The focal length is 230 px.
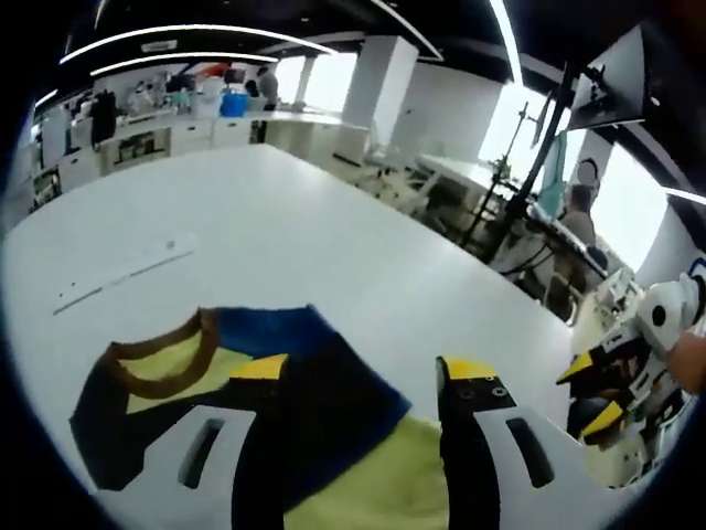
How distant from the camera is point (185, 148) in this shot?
1388mm

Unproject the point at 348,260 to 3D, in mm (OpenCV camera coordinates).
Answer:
(-22, 1, 350)

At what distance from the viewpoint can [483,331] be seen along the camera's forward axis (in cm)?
29.3

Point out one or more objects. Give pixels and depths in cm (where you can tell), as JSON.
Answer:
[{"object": "white counter", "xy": [275, 233], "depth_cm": 35.6}, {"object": "folded garment", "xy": [221, 388]}]

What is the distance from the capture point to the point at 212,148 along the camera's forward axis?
1.597 m

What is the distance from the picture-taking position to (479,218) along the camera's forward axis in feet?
5.003

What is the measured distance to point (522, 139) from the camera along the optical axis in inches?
111.32

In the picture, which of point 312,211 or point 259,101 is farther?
point 259,101

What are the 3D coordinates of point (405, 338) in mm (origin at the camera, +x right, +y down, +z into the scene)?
(49, 91, 257)

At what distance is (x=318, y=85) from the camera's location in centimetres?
416.9

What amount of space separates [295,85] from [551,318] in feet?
20.590

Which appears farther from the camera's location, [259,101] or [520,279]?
[259,101]

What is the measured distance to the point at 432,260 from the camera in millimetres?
416

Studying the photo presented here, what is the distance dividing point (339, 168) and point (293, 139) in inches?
38.19

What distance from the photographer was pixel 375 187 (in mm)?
3066

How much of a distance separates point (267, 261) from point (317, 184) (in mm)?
331

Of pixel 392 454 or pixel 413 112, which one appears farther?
pixel 413 112

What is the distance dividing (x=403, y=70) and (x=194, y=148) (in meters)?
3.781
